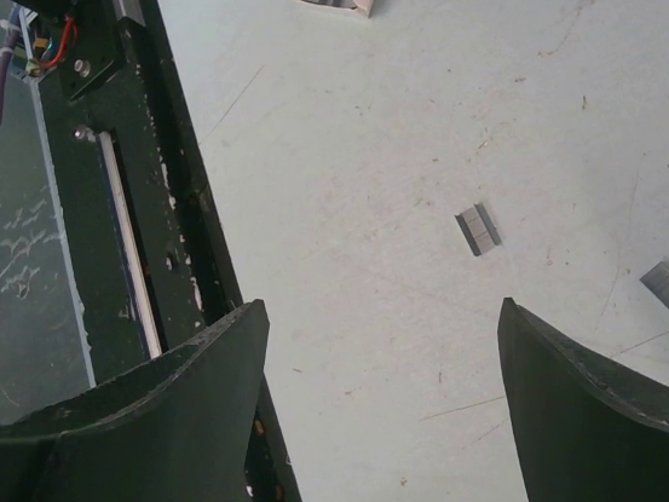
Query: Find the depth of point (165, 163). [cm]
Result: 41.4
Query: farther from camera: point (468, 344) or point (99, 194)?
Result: point (99, 194)
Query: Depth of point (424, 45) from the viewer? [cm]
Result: 30.9
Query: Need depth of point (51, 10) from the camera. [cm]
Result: 46.6
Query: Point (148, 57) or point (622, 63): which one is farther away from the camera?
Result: point (148, 57)
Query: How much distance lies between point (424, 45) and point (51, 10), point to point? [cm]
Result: 34.1
